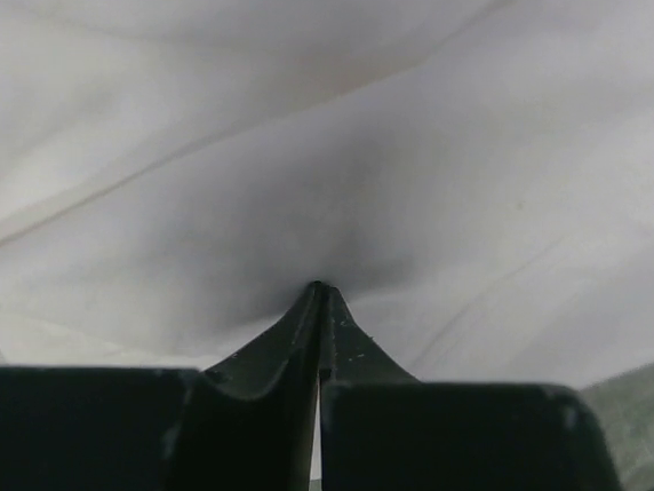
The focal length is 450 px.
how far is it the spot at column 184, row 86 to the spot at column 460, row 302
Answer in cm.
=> 12.3
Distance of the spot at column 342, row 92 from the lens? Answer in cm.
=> 12.7
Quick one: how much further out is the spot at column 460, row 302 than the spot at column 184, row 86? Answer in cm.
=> 5.4
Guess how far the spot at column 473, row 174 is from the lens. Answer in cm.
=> 14.7
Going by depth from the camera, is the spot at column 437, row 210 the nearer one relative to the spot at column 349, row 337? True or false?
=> False.
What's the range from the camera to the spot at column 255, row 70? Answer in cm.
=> 12.0
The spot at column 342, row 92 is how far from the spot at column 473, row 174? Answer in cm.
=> 5.3
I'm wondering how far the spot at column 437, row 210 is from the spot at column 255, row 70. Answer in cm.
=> 7.4
